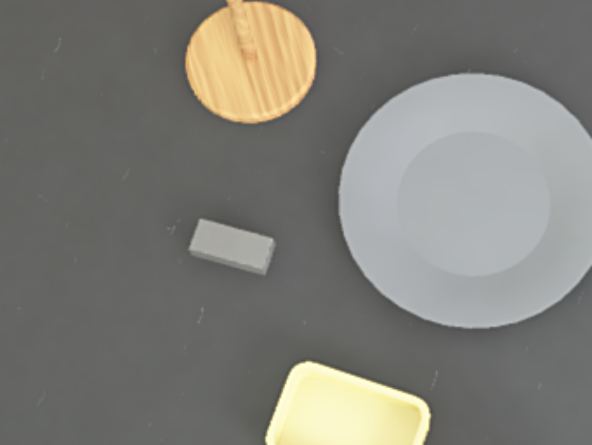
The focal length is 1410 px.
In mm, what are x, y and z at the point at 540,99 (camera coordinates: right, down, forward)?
(214, -107, 1216)

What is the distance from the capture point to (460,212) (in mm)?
1203

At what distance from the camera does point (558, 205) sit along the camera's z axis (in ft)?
3.920

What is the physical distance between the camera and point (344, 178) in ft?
3.962

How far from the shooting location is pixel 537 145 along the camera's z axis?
1.213m

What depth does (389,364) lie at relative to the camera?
3.839ft

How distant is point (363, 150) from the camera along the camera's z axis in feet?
3.992

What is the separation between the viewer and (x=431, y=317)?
1161mm

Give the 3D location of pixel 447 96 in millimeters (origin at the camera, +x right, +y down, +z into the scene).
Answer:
(133, -111, 1228)

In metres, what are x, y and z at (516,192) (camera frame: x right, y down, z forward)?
(0.191, -0.026, 1.205)

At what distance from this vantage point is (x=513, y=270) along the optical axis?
118.1cm

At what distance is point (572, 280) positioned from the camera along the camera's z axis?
1161mm
